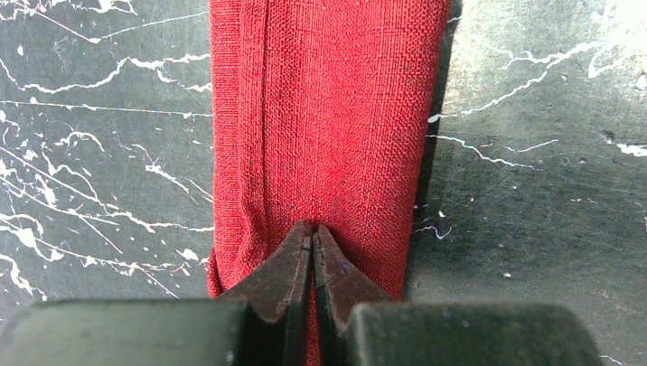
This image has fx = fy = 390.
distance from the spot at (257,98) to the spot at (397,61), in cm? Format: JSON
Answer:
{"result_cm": 5.3}
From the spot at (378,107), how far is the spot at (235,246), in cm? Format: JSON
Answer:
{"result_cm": 8.0}
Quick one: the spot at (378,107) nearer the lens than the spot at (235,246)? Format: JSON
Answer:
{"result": true}
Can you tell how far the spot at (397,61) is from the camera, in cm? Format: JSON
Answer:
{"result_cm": 11.4}
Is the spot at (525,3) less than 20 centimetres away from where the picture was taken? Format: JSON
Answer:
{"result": true}
